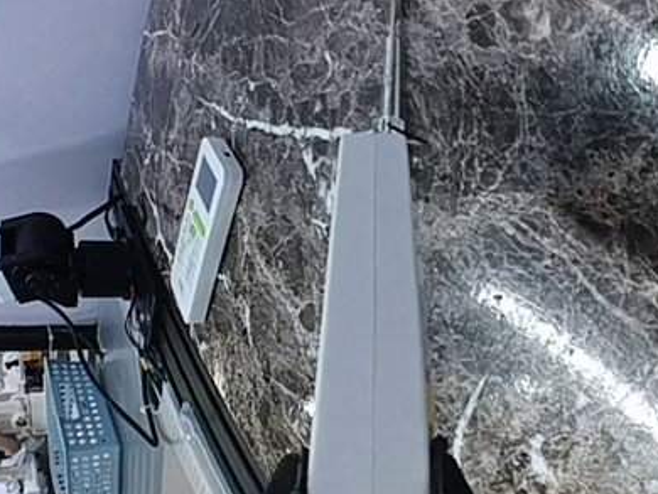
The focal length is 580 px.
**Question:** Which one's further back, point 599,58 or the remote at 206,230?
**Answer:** remote at 206,230

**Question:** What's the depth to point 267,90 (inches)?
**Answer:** 13.7

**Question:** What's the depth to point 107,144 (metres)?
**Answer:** 0.736

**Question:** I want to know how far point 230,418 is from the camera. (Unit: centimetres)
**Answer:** 40.4

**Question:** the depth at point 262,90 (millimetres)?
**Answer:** 355

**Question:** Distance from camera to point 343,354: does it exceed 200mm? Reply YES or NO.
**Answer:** NO

